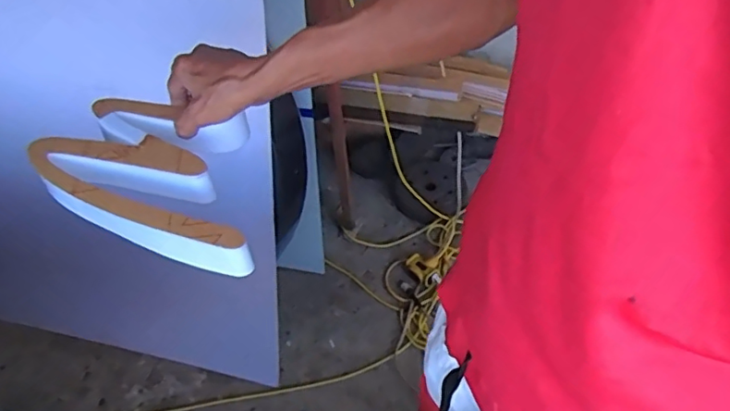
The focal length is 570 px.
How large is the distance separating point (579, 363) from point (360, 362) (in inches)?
46.24

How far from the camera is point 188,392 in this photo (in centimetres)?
137.7

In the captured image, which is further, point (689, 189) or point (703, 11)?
point (689, 189)

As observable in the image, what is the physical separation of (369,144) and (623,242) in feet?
5.136

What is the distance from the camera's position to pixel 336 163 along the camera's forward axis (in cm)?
150.6

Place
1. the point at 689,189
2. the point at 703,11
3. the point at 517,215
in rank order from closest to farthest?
1. the point at 703,11
2. the point at 689,189
3. the point at 517,215

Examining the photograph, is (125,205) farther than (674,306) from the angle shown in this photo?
Yes

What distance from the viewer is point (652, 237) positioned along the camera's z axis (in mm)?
217

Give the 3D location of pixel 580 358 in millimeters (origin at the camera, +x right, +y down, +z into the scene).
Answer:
(99, 70, 262)

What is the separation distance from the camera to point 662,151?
20.2 cm

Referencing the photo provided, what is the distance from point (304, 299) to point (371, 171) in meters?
0.517

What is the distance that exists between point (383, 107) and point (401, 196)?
1.397 ft

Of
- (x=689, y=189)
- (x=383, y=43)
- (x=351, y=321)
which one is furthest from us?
(x=351, y=321)

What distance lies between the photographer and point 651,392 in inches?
10.11

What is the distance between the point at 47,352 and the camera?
139.5 centimetres

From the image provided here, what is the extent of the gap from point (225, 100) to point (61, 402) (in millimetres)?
1185

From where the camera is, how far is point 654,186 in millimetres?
208

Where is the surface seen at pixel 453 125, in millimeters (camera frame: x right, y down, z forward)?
(218, -198, 1416)

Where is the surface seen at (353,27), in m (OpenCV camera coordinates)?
(-0.010, -0.154, 0.494)

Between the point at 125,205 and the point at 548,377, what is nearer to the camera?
the point at 548,377

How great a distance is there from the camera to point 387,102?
4.522 feet

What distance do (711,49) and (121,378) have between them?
4.872 ft

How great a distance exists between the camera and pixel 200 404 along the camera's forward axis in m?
1.346
